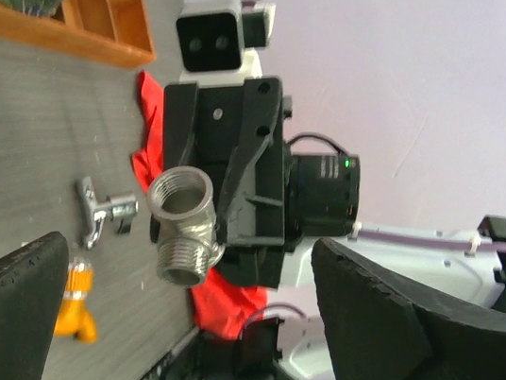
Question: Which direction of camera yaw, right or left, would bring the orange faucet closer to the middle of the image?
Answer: Left

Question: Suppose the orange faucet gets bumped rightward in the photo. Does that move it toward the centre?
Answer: Yes

